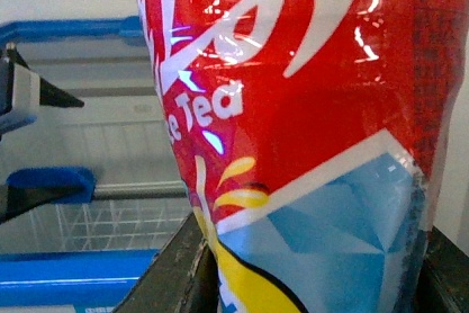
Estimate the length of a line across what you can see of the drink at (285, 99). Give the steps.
True size ≈ 4.5 cm
Opposite edges: (161, 99), (452, 99)
Size in pixels = 452 - 161 = 291 px
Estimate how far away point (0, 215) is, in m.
0.305
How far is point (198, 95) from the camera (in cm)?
6.7
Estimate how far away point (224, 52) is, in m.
0.064
